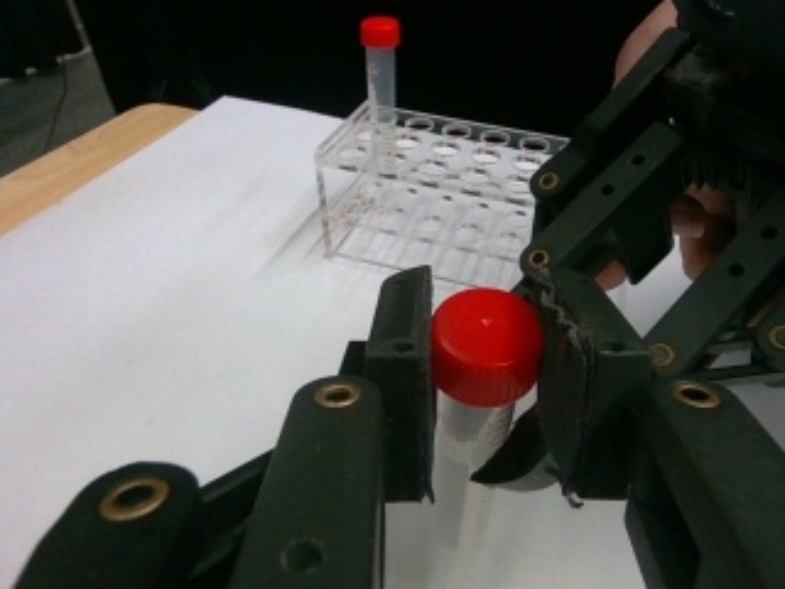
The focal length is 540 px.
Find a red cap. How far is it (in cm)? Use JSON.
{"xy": [486, 334], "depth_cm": 8.7}
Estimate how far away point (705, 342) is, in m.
0.107
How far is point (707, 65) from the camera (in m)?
0.129
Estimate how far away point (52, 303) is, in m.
0.300
